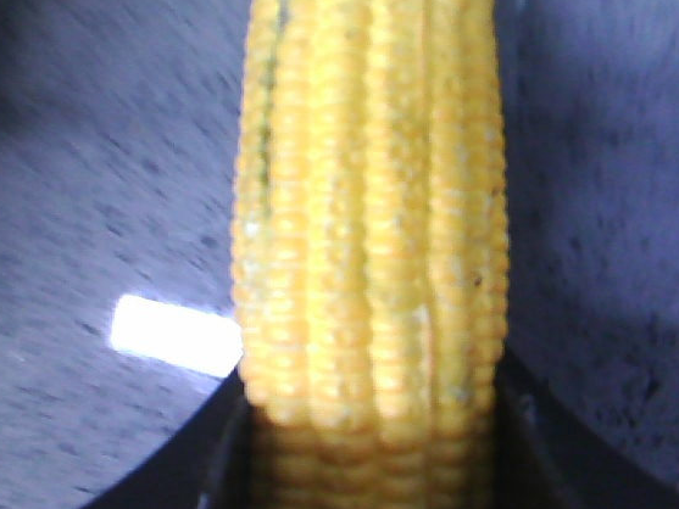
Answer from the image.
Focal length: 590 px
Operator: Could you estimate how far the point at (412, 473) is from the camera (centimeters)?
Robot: 8.7cm
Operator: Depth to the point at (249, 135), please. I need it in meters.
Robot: 0.095m
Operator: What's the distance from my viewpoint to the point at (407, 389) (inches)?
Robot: 3.4in
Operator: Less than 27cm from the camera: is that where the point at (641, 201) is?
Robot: yes
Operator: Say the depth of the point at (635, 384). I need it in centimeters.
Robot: 14.0cm
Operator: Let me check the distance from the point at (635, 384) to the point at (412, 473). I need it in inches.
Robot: 3.1in
